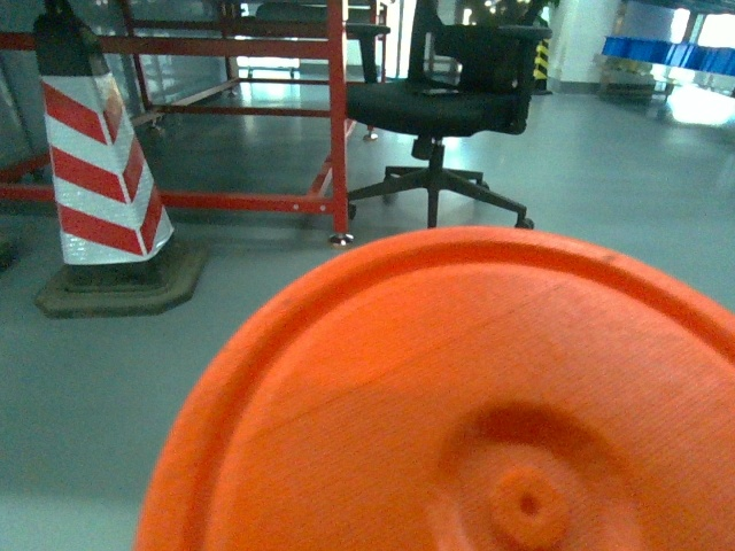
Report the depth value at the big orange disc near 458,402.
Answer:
9.3 centimeters
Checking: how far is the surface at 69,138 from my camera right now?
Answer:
100.1 centimeters
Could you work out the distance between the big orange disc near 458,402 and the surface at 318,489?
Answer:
3.2 centimeters
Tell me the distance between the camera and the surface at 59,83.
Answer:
95.9 centimeters
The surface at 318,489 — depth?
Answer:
8.6 centimeters
